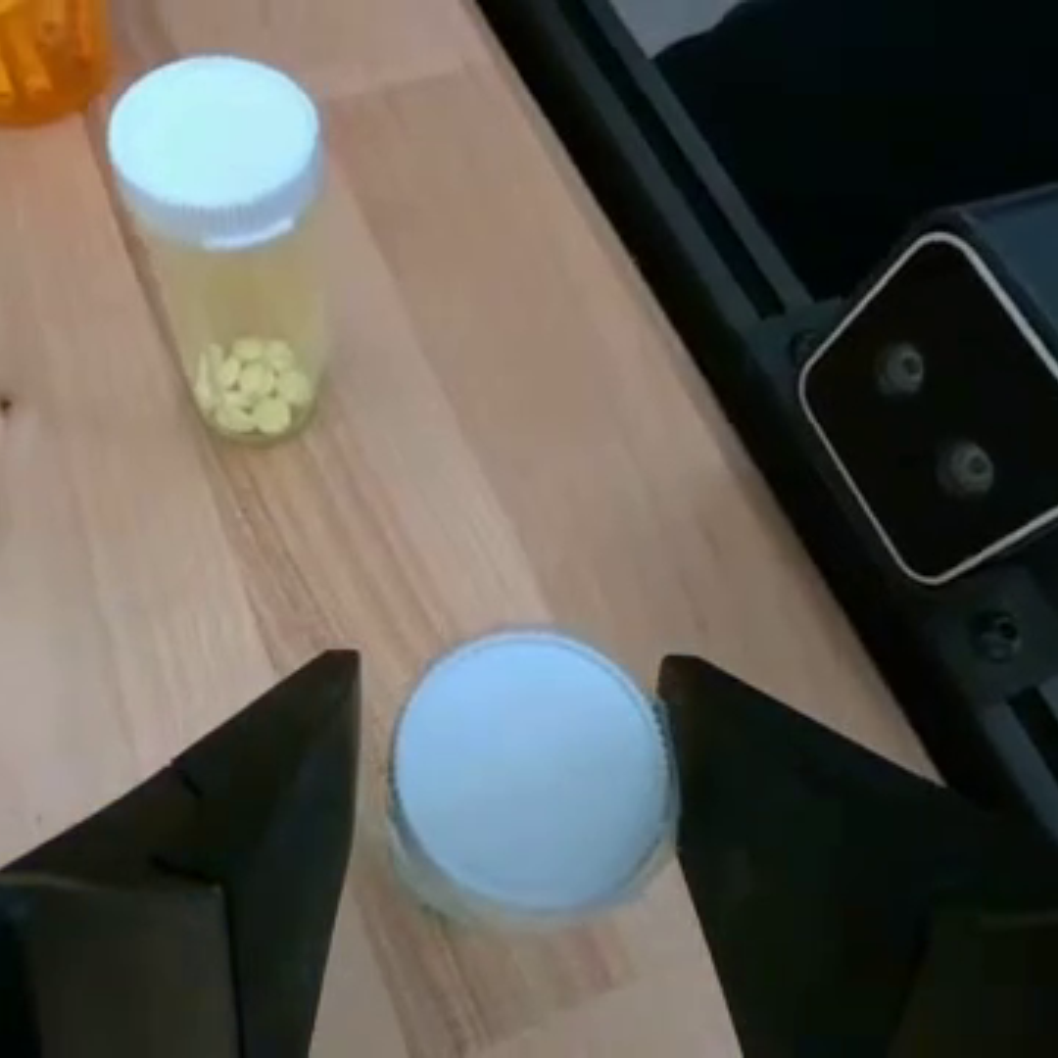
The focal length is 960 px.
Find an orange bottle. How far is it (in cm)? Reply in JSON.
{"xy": [16, 57], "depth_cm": 18.9}
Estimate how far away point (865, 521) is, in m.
0.161
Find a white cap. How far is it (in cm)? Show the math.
Pixel: (213, 136)
Endpoints: (110, 152), (321, 152)
Size in the image = 321 - 110 = 211 px
Actual size ≈ 2.7 cm
Distance from the camera = focal length * actual size / size in the image = 960 * 2.7 / 211 = 12.3 cm
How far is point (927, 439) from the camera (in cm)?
14.5
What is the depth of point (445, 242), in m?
0.195
